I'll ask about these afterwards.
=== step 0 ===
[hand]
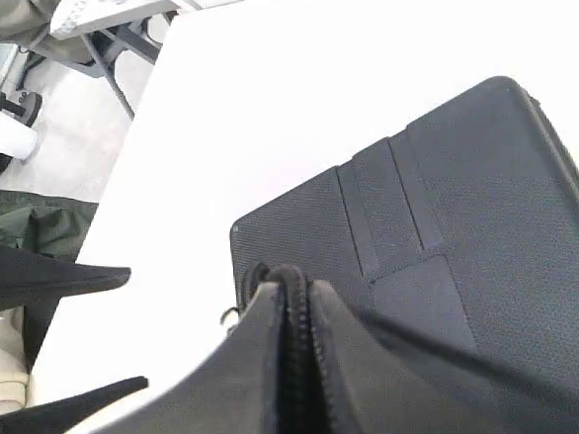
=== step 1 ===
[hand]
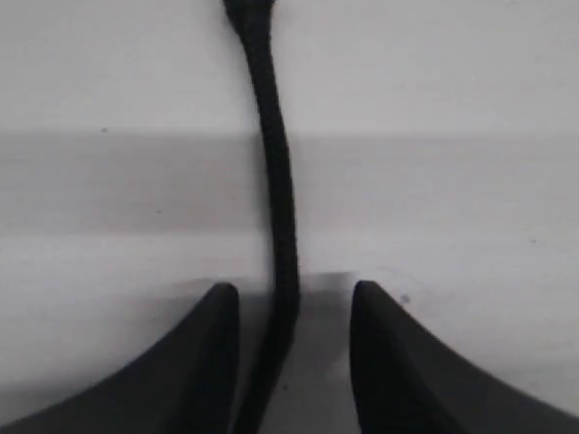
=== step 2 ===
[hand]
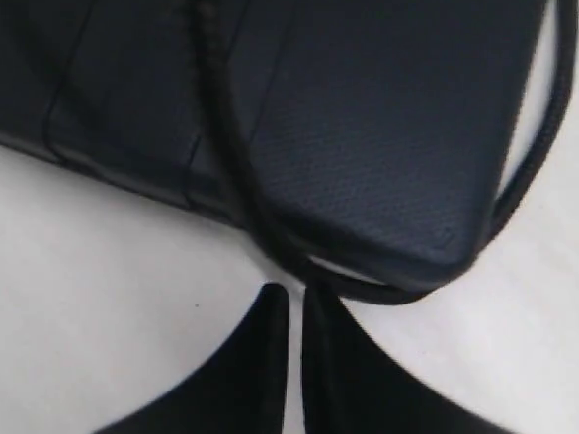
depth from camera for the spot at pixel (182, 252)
The depth is 6.9 in.
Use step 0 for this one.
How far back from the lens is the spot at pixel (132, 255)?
I'd estimate 22.3 in.
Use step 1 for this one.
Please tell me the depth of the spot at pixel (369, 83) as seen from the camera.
Around 5.6 in.
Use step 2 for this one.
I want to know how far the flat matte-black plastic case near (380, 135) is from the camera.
Maybe 4.8 in.
